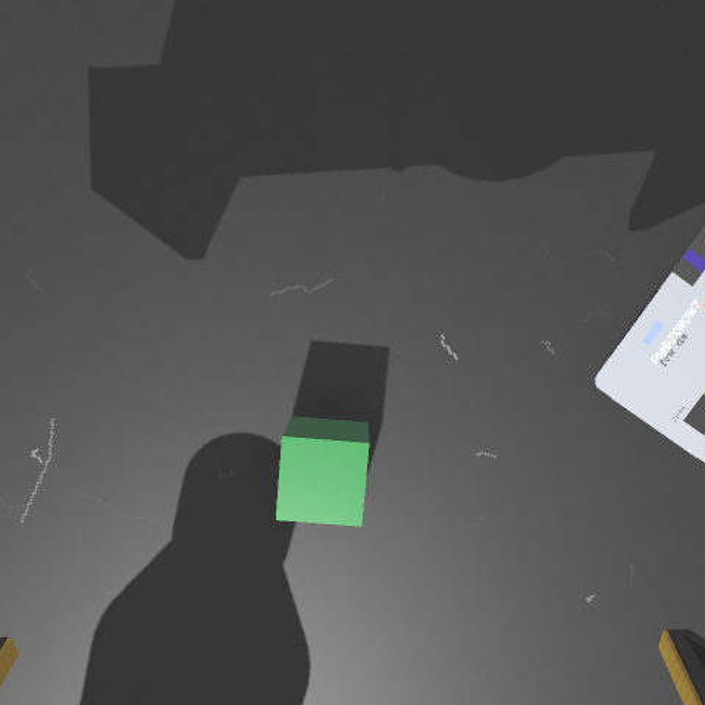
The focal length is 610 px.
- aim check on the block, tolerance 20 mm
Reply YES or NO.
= YES
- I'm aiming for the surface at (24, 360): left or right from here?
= left
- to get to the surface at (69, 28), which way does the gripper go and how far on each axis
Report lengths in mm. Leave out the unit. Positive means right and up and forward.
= -72, +90, +108
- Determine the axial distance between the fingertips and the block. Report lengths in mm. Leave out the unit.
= 51
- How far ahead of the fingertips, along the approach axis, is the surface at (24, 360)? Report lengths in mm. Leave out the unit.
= 77
